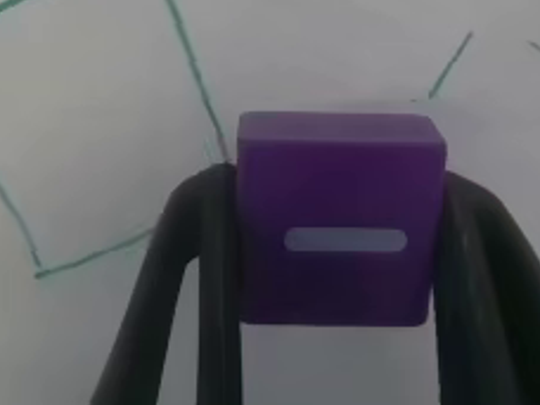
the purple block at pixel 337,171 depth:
4 in
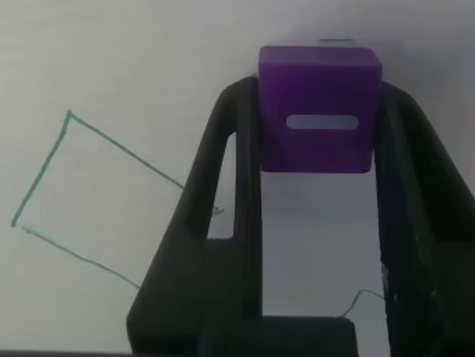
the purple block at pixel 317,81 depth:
4 in
